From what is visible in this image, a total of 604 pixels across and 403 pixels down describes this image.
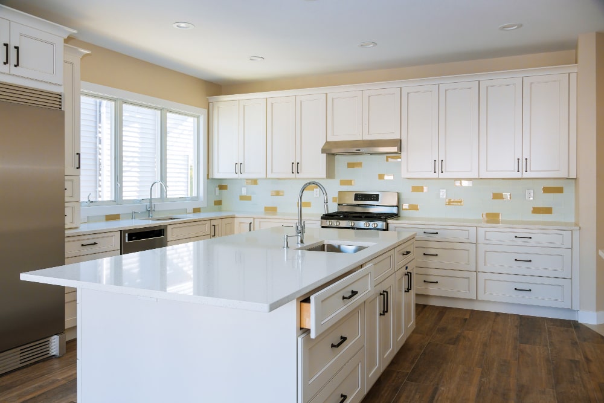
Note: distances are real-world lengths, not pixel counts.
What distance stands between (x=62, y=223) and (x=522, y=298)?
397 cm

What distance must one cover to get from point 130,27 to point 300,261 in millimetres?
2787

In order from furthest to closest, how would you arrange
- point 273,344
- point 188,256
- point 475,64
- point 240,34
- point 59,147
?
1. point 475,64
2. point 240,34
3. point 59,147
4. point 188,256
5. point 273,344

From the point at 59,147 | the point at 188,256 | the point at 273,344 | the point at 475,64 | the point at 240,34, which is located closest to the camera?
the point at 273,344

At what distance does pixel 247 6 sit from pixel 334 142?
2.08 metres

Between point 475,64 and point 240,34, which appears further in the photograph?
point 475,64

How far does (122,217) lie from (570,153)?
4.34 m

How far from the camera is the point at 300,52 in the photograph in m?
4.61

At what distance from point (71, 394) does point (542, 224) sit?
4.07 meters

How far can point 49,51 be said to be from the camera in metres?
3.35

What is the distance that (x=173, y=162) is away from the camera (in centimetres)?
546

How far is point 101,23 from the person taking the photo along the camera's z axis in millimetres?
3789

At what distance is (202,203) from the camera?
5914mm

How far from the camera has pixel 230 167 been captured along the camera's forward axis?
230 inches

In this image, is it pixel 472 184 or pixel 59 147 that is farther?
pixel 472 184

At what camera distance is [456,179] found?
5.00 m

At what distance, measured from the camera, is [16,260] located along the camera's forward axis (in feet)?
10.1

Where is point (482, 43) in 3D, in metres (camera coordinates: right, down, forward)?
(1.67, -1.47, 4.31)

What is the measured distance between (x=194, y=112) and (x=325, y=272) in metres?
4.21

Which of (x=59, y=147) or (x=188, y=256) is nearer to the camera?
(x=188, y=256)

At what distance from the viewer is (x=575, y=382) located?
9.48ft

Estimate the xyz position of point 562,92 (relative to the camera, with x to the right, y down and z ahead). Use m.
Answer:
(2.41, -1.01, 4.31)

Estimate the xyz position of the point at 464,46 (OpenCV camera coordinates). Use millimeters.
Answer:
(1540, -1469, 4406)
